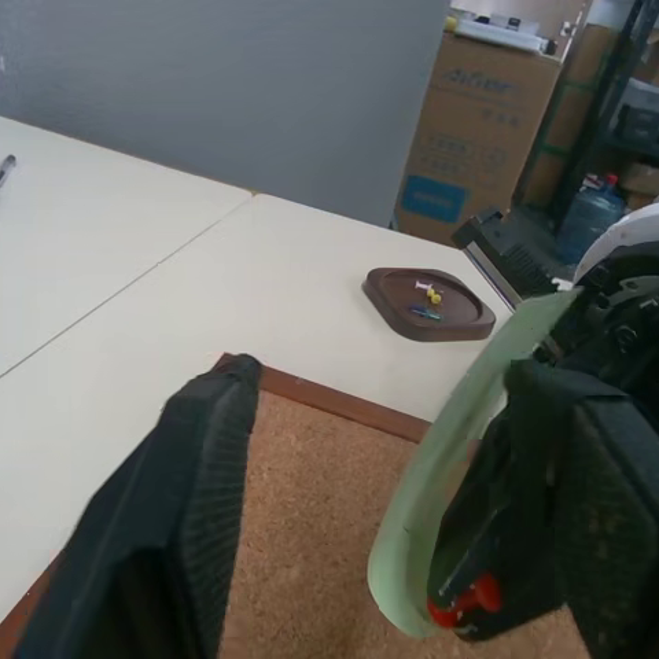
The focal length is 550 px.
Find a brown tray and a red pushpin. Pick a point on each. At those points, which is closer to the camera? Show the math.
Brown tray: pixel (467, 321), depth ≈ 40.9 cm
Red pushpin: pixel (486, 596), depth ≈ 9.5 cm
Compare the depths: 9.5 < 40.9
Closer: red pushpin
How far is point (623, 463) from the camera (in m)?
0.067
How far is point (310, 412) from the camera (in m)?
0.292
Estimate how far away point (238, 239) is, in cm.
48.6
